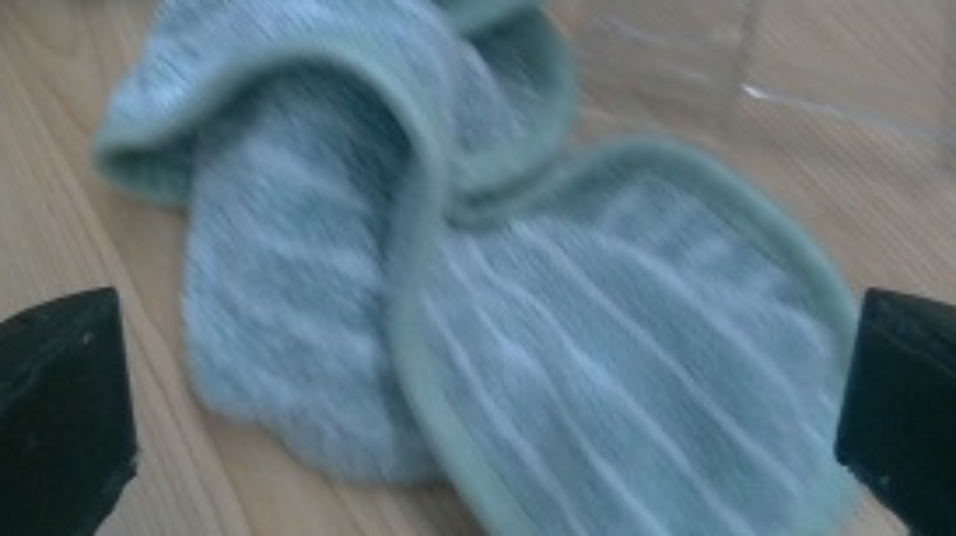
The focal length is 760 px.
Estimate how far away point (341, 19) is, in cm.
13.8
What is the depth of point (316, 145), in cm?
14.6
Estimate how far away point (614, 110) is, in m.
0.207
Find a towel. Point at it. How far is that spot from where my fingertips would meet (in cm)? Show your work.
Where the fingertips would meet: pixel (475, 316), depth ≈ 11.2 cm
Towel: pixel (502, 313), depth ≈ 15.7 cm
Ahead = object depth - fingertip depth = 15.7 - 11.2 = 4.5 cm
Right of the fingertips ≈ 0.9 cm
Down from the fingertips ≈ 0.2 cm
Straight-line distance = sqrt(ahead^2 + right^2 + down^2) = sqrt(4.5^2 + 0.9^2 + 0.2^2) = 4.6 cm
